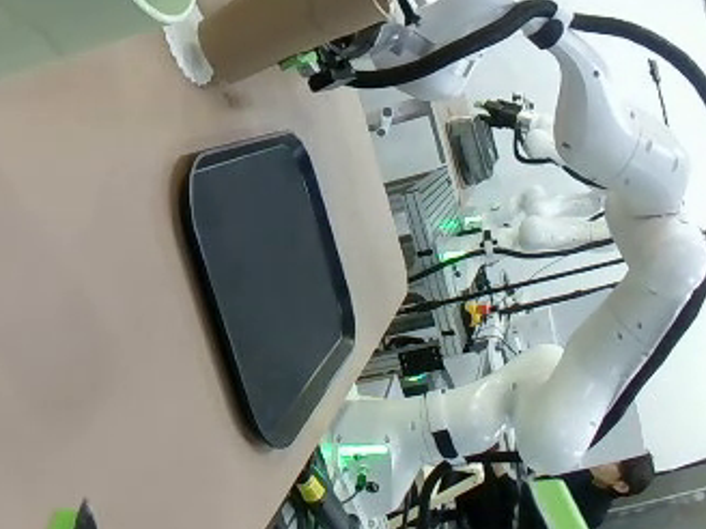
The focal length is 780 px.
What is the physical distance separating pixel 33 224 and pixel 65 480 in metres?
0.15

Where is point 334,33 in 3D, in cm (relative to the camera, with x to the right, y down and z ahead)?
(-1.5, -20.5, 67.2)

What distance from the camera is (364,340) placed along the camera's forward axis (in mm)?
1071

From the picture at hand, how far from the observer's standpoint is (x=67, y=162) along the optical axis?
481 mm

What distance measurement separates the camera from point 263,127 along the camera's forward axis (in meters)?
0.89

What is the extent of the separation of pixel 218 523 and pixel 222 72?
0.42 metres

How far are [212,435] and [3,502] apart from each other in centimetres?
24.3

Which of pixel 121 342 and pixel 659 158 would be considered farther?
pixel 659 158

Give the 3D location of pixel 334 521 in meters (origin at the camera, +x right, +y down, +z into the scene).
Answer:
(-0.023, 0.354, 1.037)

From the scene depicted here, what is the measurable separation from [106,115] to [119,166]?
0.131 feet

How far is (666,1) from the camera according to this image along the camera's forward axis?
3.47 metres

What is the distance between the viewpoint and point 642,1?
347.5 centimetres

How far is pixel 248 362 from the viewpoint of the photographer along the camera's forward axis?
2.231ft

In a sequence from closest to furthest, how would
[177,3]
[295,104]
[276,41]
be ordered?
[177,3] → [276,41] → [295,104]

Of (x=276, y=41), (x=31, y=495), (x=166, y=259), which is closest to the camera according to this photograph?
(x=31, y=495)

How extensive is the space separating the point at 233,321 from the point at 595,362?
54.3 centimetres

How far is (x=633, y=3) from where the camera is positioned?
11.409ft

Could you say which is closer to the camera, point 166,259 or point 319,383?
point 166,259

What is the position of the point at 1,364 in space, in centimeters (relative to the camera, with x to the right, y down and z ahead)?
(-18.0, 5.2, 37.2)

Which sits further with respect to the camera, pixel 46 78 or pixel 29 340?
pixel 46 78

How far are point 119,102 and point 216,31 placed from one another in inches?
6.69

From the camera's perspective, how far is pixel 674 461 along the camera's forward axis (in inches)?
157.13

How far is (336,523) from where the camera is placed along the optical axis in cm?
104.0
